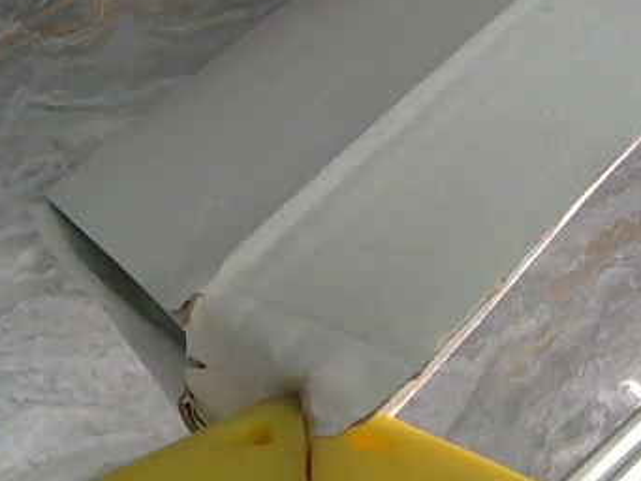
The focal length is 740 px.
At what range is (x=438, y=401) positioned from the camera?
11.49 inches

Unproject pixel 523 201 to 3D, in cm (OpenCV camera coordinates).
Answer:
(2.8, -0.5, 10.2)

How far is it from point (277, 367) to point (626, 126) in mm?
62

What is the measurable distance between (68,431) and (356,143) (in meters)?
0.157

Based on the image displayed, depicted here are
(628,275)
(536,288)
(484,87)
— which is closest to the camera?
(484,87)

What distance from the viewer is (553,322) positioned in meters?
0.314

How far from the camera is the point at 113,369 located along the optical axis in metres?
0.225

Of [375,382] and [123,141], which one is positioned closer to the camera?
[375,382]

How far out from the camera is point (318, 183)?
103mm

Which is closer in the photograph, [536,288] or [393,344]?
[393,344]

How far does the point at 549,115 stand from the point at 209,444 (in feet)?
0.220

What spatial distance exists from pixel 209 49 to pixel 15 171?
6.7 centimetres

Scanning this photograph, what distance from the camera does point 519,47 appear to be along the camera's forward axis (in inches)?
4.48

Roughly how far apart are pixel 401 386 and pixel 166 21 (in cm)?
15.7

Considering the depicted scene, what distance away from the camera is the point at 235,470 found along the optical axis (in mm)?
74

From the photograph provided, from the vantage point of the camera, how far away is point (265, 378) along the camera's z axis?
0.092m

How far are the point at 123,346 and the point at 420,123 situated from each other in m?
0.148

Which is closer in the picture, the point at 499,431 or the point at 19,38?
the point at 19,38

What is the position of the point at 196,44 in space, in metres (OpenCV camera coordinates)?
(-0.037, -0.059, 0.217)

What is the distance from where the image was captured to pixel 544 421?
323 millimetres

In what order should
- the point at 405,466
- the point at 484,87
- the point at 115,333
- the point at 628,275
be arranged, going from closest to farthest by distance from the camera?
the point at 405,466
the point at 484,87
the point at 115,333
the point at 628,275

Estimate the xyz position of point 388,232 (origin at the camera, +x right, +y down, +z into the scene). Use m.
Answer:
(0.009, -0.001, 0.098)

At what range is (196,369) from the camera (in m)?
0.101
